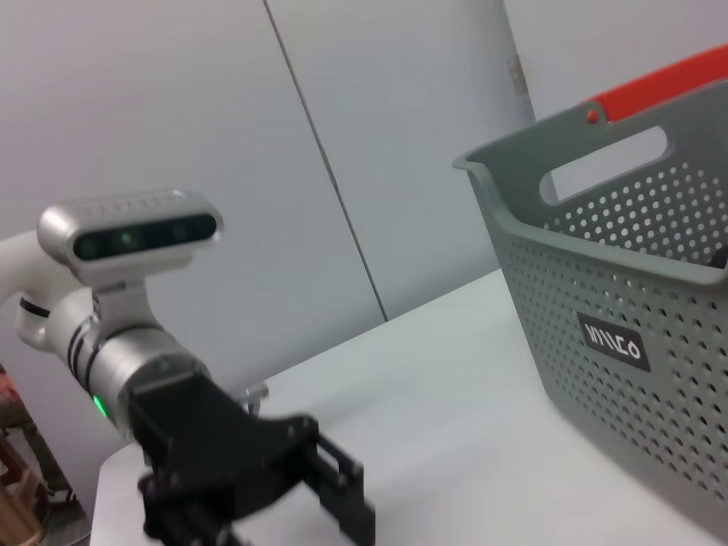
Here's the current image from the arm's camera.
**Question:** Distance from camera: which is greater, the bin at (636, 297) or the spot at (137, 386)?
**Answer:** The spot at (137, 386), it's more distant.

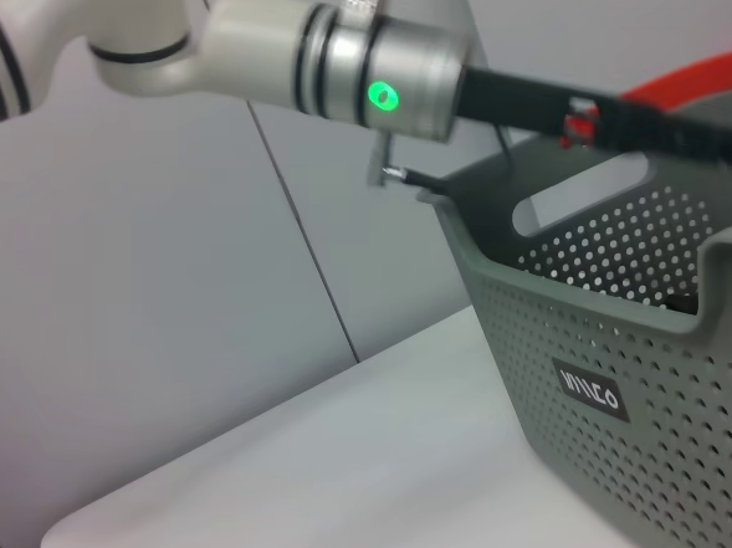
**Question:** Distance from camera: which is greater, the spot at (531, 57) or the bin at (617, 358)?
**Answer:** The spot at (531, 57), it's more distant.

